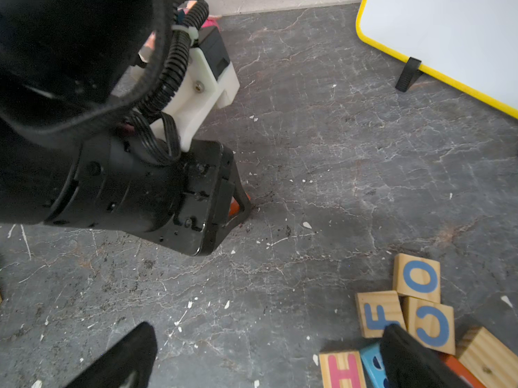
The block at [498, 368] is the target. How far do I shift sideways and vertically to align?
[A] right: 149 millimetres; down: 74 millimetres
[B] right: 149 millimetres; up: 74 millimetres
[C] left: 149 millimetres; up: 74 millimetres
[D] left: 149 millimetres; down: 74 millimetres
[A] right: 149 millimetres; down: 74 millimetres
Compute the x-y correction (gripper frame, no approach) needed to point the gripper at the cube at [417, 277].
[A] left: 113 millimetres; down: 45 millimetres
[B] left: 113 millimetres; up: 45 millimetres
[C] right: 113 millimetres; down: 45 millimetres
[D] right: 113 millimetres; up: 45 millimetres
[C] right: 113 millimetres; down: 45 millimetres
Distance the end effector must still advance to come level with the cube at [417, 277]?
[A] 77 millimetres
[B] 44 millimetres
[A] 77 millimetres
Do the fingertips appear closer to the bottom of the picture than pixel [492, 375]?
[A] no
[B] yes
[A] no
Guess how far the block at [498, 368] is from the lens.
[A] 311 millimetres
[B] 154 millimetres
[B] 154 millimetres
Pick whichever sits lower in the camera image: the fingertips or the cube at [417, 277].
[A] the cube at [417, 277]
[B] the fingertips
[B] the fingertips
